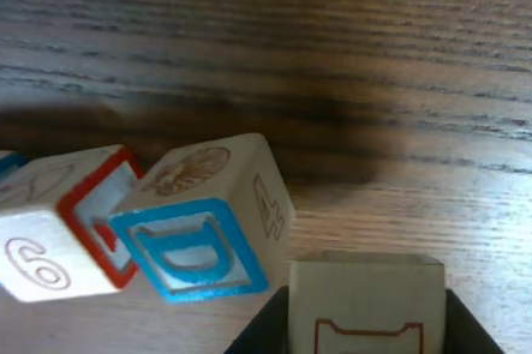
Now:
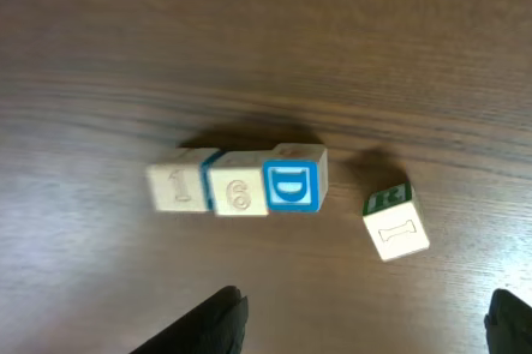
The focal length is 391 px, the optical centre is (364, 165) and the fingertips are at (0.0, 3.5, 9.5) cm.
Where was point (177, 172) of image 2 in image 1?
out of view
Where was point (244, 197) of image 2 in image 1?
[52, 268]
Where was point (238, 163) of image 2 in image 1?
[13, 199]
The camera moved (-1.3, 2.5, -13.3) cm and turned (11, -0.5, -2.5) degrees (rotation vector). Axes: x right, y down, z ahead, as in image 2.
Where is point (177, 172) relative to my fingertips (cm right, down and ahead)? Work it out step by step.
In image 1: out of view, so can't triangulate
Estimated depth ≈ 21.3 cm
Right of the camera = (x - centre x) × depth / focal length = (177 - 364) × 21.3 / 391 = -10.2 cm
Down from the camera = (y - centre y) × depth / focal length = (172 - 165) × 21.3 / 391 = 0.4 cm
From the fingertips = (right, down, depth) - fingertips = (-10.2, 0.4, 21.3) - (0.0, 3.5, 9.5) = (-10.2, -3.1, 11.8) cm
If I closed now, would that point be between the fingertips? no
